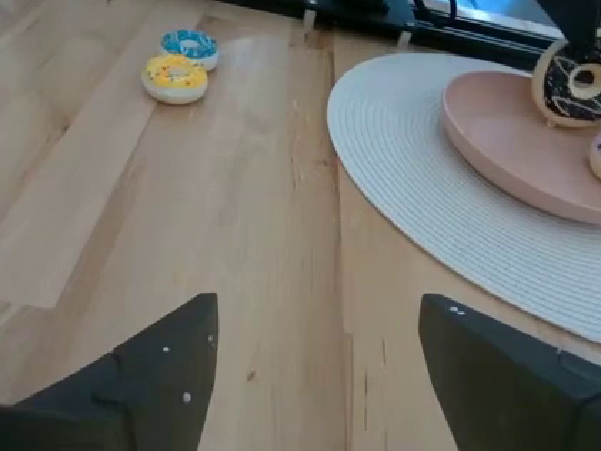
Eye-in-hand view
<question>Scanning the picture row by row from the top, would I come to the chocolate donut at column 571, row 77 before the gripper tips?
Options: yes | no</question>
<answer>yes</answer>
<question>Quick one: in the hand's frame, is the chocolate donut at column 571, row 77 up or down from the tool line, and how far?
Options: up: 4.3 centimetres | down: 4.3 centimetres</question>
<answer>up: 4.3 centimetres</answer>
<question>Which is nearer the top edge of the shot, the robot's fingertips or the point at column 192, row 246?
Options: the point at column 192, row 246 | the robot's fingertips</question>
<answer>the point at column 192, row 246</answer>
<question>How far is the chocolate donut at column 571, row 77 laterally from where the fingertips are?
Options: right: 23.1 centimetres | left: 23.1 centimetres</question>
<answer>right: 23.1 centimetres</answer>
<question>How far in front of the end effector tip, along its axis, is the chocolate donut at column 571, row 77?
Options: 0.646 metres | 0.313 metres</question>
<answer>0.313 metres</answer>
